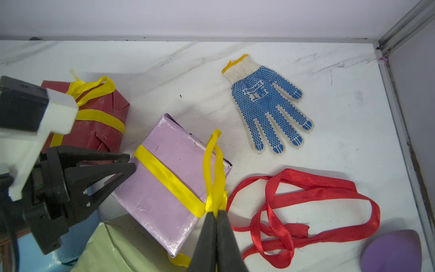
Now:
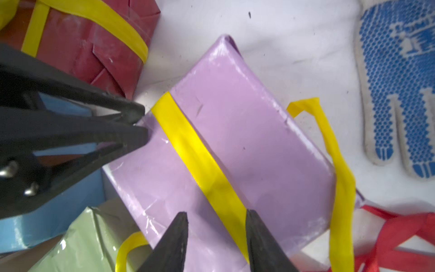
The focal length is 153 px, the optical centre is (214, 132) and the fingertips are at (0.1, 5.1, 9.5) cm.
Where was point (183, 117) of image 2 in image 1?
[150, 153]
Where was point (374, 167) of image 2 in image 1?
[259, 155]
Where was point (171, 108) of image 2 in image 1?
[143, 151]
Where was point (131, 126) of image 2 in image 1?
[126, 163]
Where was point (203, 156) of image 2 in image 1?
[162, 169]
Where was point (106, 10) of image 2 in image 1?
[101, 113]
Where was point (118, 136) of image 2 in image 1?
[123, 169]
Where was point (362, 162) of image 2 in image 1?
[253, 154]
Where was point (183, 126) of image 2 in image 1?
[151, 158]
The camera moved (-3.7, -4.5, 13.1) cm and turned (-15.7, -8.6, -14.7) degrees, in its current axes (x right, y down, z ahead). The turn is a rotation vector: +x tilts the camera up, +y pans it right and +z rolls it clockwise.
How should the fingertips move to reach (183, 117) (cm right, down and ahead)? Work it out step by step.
Same point in image 1: (150, 153)
Lens distortion: small, but non-square pixels can throw off triangulation
Depth ≈ 10.9 cm
Right of the camera = (x - centre x) · depth / focal length = (183 - 214) · 10.9 / 153 = -2.2 cm
Down from the camera = (y - centre y) · depth / focal length = (117 - 132) · 10.9 / 153 = -1.1 cm
Offset = (right, down, depth) - fingertips = (-2.2, -1.1, 10.9) - (0.1, 5.1, 9.5) = (-2.3, -6.2, 1.4) cm
Is that point where the fingertips would close? no
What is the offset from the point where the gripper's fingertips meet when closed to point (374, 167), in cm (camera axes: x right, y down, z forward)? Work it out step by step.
Same point in image 1: (259, 155)
Lens distortion: small
Without the rotation = (259, 155) rotated by (15.7, 8.6, 14.7) degrees = (282, 127)
Parallax in x = 282 - 374 = -92 px
Pixels from centre = 282 - 214 = 68 px
Depth = (focal length · move right - pixels from centre · move ahead) / parallax = (153 · (-3.7) - 68 · 13.1) / (-92) = (-566.1 - 890.8) / (-92) = -1456.9 / (-92) = 15.8 cm
Right of the camera ≈ 16.6 cm
Down from the camera ≈ 3.4 cm
Offset = (right, down, depth) - fingertips = (16.6, 3.4, 15.8) - (0.1, 5.1, 9.5) = (16.5, -1.7, 6.3) cm
Is that point where the fingertips would close? no
